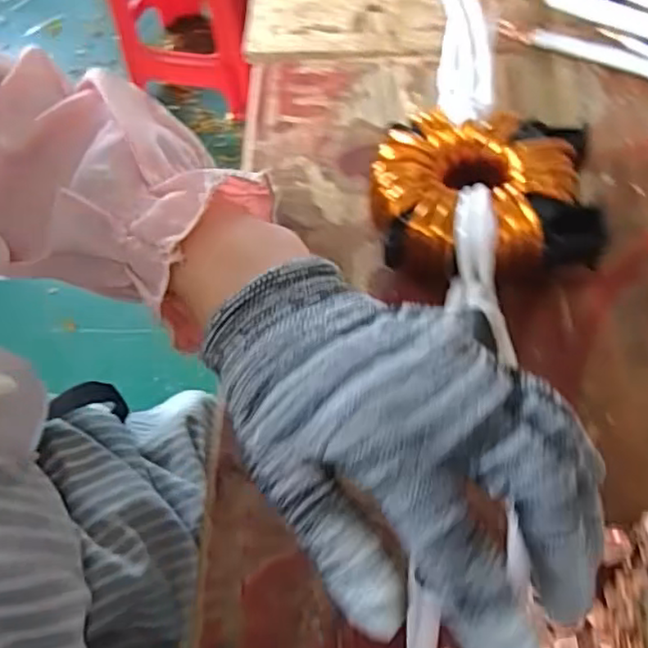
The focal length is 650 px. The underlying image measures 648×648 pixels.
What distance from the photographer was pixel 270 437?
0.195 meters

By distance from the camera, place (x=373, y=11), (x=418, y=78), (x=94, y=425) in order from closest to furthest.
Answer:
(x=94, y=425), (x=418, y=78), (x=373, y=11)

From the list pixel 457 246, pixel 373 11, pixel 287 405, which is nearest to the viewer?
pixel 287 405

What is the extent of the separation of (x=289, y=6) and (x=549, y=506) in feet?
1.665

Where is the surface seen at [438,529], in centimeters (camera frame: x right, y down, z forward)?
(3.1, 5.5, 16.9)

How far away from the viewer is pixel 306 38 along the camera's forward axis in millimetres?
535

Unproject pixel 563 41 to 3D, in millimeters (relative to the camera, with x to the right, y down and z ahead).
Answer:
(189, -221, 496)

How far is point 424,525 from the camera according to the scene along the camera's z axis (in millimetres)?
170

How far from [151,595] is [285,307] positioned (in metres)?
0.219

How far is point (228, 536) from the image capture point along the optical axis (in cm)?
31.7

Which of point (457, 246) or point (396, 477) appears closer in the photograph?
point (396, 477)

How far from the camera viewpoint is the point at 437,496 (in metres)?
0.172

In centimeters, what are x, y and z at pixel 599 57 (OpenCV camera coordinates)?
(21.3, -20.4, 48.5)

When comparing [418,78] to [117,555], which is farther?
[418,78]

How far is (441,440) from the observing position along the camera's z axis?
0.589 feet

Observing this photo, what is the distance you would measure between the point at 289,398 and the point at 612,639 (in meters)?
0.201

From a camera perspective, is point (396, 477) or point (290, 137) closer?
point (396, 477)

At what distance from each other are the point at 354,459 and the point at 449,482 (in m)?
0.027

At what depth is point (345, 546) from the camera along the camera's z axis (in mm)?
186

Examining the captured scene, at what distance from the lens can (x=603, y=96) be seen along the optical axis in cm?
47.4

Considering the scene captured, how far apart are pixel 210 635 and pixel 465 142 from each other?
12.08 inches

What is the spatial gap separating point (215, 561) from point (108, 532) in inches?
3.23

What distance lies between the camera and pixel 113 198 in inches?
10.00
